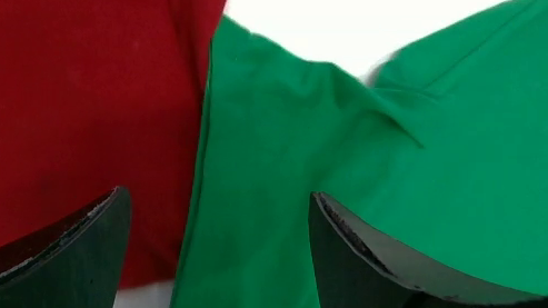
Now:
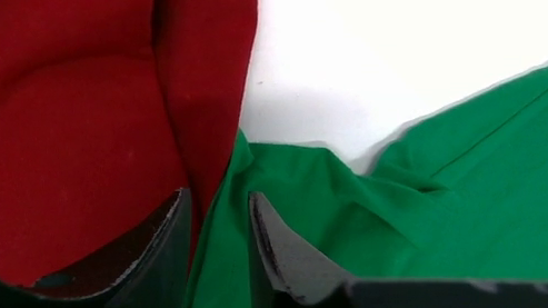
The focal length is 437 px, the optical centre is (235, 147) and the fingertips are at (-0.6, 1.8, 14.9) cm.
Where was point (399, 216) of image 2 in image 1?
[407, 115]
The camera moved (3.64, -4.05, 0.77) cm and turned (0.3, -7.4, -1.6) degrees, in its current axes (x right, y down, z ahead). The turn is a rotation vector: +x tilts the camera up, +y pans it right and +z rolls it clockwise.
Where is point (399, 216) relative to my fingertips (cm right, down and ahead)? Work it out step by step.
Same point in image 1: (407, 115)
Lens distortion: small
Corrected for the turn = (407, 115) rotated by (-0.3, 7.4, 1.6) degrees = (477, 121)
Shift in y = 121 - 216 = -95 px
Pixels from centre = 121 - 147 = -26 px
Depth = (focal length * move down - pixels from centre * move ahead) / shift = (437 * (-4.05) - (-26) * 0.77) / (-95) = (-1769.85 - (-20.02)) / (-95) = -1749.83 / (-95) = 18.4 cm
Right of the camera = (x - centre x) * depth / focal length = (399 - 235) * 18.4 / 437 = 6.9 cm
Down from the camera = (y - centre y) * depth / focal length = (216 - 147) * 18.4 / 437 = 2.9 cm
Offset = (right, down, depth) - fingertips = (6.9, 2.9, 18.4) - (-0.6, 1.8, 14.9) = (7.5, 1.1, 3.5) cm
Would the fingertips close on that exact spot? no
